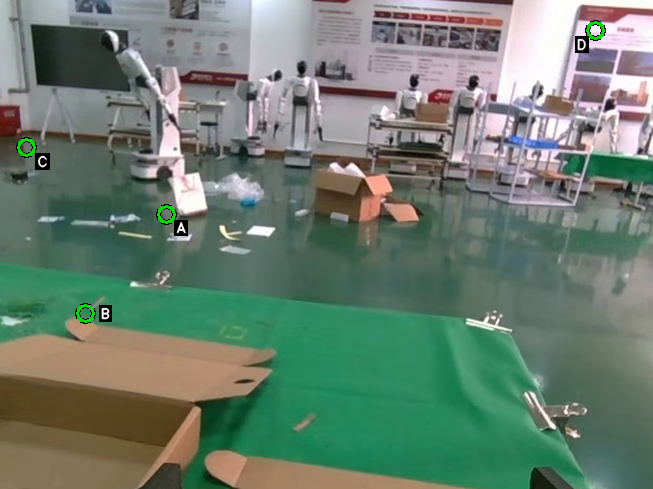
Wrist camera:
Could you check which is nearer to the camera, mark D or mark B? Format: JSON {"answer": "mark B"}
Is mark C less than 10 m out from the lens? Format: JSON {"answer": true}
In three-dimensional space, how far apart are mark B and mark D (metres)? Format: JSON {"answer_m": 7.18}
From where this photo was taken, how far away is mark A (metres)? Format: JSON {"answer_m": 4.41}
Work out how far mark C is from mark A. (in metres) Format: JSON {"answer_m": 3.95}
